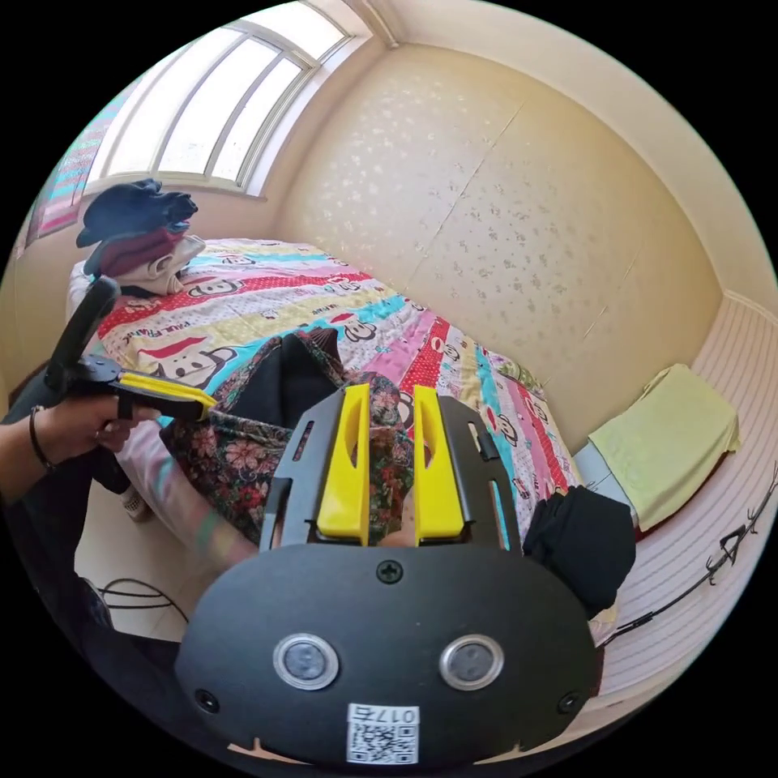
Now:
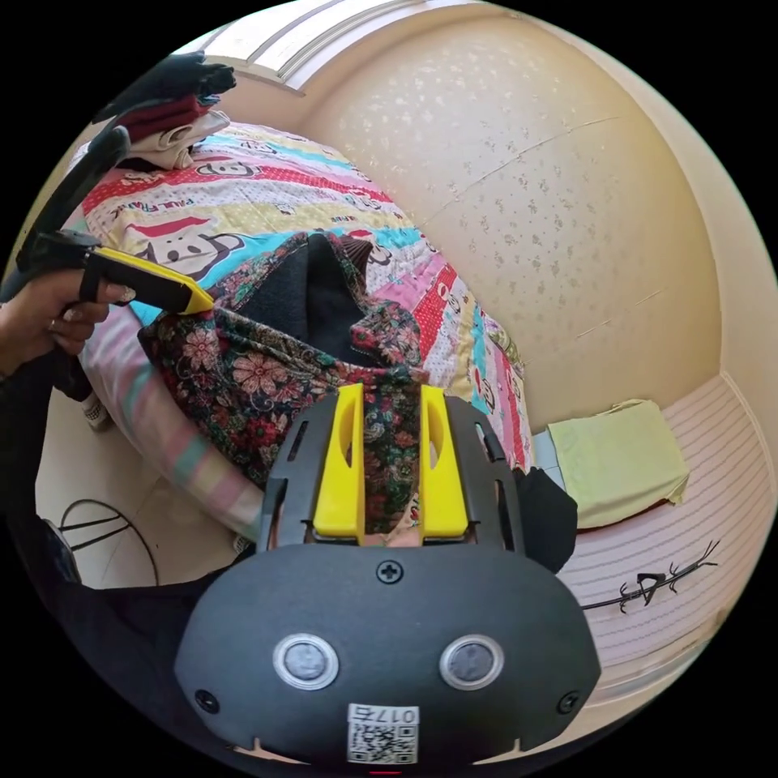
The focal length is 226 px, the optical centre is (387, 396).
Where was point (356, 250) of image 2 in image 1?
[324, 339]
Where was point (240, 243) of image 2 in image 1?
[233, 354]
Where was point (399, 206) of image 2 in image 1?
[378, 279]
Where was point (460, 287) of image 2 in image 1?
[456, 334]
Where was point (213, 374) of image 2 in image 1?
[214, 460]
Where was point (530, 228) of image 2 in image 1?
[498, 255]
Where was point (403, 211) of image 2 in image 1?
[383, 282]
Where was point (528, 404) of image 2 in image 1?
[559, 424]
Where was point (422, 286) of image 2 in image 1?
[414, 346]
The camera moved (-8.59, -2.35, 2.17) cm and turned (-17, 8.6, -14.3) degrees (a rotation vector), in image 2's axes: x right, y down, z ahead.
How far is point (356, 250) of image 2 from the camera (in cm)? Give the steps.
Same point in image 1: (324, 339)
Lens distortion: too large to triangulate
Depth ≈ 32.4 cm
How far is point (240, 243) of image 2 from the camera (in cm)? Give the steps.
Same point in image 1: (233, 354)
Lens distortion: too large to triangulate
Depth ≈ 29.8 cm
